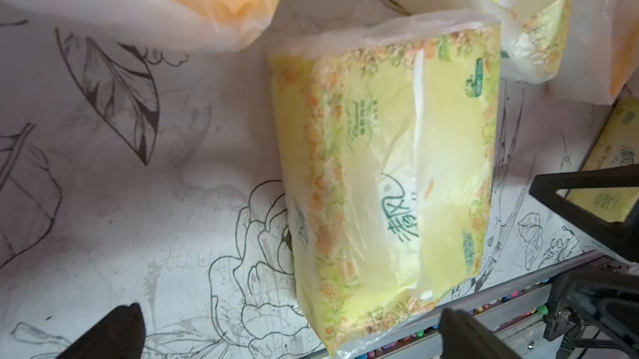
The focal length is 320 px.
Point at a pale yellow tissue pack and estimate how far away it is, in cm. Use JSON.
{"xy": [387, 94], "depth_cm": 11.2}
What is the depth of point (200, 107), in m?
0.123
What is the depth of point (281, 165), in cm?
14.5
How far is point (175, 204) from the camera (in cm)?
12.7
